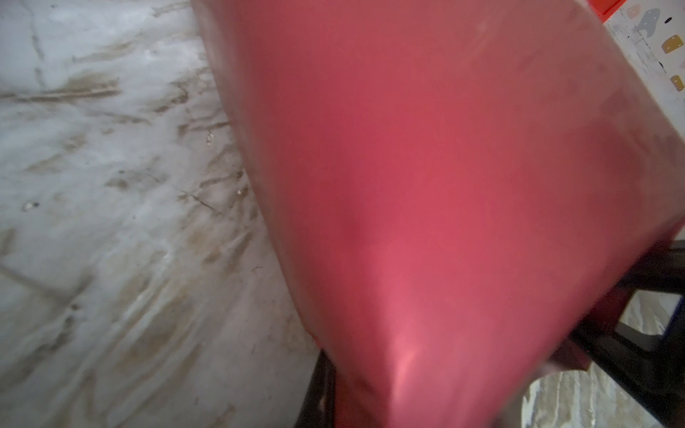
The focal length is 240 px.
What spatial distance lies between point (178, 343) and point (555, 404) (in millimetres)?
188

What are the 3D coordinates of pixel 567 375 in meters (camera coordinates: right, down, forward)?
(0.132, 0.080, 0.137)

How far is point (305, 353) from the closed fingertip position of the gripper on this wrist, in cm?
1.3

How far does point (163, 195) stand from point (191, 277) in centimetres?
3.4

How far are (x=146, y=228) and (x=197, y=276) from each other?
0.027 metres

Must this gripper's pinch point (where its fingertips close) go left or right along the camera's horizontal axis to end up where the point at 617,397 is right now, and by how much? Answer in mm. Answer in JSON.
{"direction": "right", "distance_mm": 171}

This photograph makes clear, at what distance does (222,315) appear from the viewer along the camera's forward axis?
9.3cm

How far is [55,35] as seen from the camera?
10.3 cm

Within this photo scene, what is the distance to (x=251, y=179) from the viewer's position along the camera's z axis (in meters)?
0.109

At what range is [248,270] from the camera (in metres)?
0.100

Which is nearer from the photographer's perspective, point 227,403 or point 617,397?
point 227,403

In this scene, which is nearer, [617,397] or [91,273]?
[91,273]

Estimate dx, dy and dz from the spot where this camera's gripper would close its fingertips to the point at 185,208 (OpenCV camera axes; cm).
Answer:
(-6.3, -5.8, 0.6)

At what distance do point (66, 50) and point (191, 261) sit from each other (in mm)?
103

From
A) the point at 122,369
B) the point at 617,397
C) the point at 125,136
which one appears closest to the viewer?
the point at 122,369

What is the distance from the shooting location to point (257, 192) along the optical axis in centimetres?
10.7

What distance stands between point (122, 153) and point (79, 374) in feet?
0.248

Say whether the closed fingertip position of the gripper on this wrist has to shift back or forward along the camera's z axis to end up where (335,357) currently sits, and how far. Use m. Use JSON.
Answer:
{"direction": "back", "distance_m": 0.028}

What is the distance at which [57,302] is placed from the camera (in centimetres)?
7.9

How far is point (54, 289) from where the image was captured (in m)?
0.080

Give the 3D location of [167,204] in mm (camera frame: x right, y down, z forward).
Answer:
(-70, -9, 98)

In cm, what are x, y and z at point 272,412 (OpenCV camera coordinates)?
(-2.4, 6.4, 8.9)

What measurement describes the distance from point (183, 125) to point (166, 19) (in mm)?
60

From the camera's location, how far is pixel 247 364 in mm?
91

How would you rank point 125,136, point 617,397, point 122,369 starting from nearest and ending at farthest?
point 122,369, point 125,136, point 617,397

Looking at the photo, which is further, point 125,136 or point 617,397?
point 617,397

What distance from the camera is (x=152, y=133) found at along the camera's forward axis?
10.4cm
